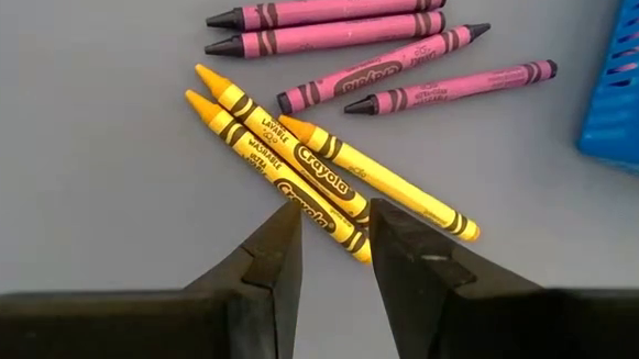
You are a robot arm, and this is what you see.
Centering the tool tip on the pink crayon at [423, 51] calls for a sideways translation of 3.8 centimetres right.
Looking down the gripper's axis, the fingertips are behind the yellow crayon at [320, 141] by 3.1 centimetres.
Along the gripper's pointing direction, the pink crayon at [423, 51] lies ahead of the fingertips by 4.9 centimetres.
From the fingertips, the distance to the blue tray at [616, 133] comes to 12.0 centimetres.
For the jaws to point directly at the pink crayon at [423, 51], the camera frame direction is up.
